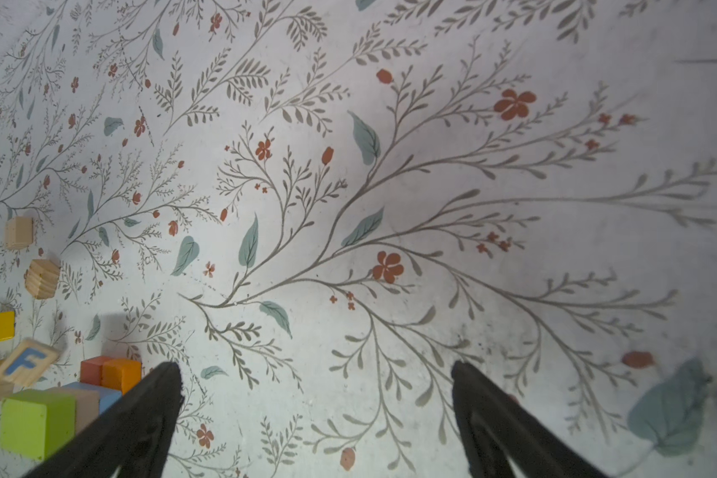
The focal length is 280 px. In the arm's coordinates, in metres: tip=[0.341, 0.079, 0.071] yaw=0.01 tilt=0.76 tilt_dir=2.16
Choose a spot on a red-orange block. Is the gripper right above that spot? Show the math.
Red-orange block: at (90, 366)
Going straight down, the gripper lands at: (367, 338)
Error right in the picture ≈ -0.224 m
Error up in the picture ≈ -0.040 m
Picture right, in the arm's axes = (cos(yaw), sin(yaw)) = (cos(0.01), sin(0.01)) = (1.000, 0.010)
Picture up, in the arm's axes = (-sin(yaw), cos(yaw)) = (-0.010, 1.000)
Move = error right × picture right + error up × picture up = -0.224 × (1.000, 0.010) + (-0.040) × (-0.010, 1.000) = (-0.224, -0.042) m
Target = tip + move = (0.341, 0.079) + (-0.224, -0.042) = (0.117, 0.037) m
Length of the move = √((-0.224)² + (-0.042)²) = 0.228 m
Lined up (within 0.02 m)? 0.228 ≥ 0.02, so no
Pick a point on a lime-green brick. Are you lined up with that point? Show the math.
Lime-green brick: at (37, 419)
Going straight down, the gripper lands at: (367, 338)
Error right in the picture ≈ -0.189 m
Error up in the picture ≈ -0.050 m
Picture right, in the arm's axes = (cos(yaw), sin(yaw)) = (cos(0.01), sin(0.01)) = (1.000, 0.010)
Picture up, in the arm's axes = (-sin(yaw), cos(yaw)) = (-0.010, 1.000)
Move = error right × picture right + error up × picture up = -0.189 × (1.000, 0.010) + (-0.050) × (-0.010, 1.000) = (-0.189, -0.052) m
Target = tip + move = (0.341, 0.079) + (-0.189, -0.052) = (0.152, 0.027) m
Length of the move = √((-0.189)² + (-0.052)²) = 0.196 m
Lined up (within 0.02 m)? 0.196 ≥ 0.02, so no
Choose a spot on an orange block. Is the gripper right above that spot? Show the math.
Orange block: at (119, 369)
Going straight down, the gripper lands at: (367, 338)
Error right in the picture ≈ -0.189 m
Error up in the picture ≈ -0.037 m
Picture right, in the arm's axes = (cos(yaw), sin(yaw)) = (cos(0.01), sin(0.01)) = (1.000, 0.010)
Picture up, in the arm's axes = (-sin(yaw), cos(yaw)) = (-0.010, 1.000)
Move = error right × picture right + error up × picture up = -0.189 × (1.000, 0.010) + (-0.037) × (-0.010, 1.000) = (-0.189, -0.039) m
Target = tip + move = (0.341, 0.079) + (-0.189, -0.039) = (0.152, 0.040) m
Length of the move = √((-0.189)² + (-0.039)²) = 0.193 m
Lined up (within 0.02 m)? 0.193 ≥ 0.02, so no
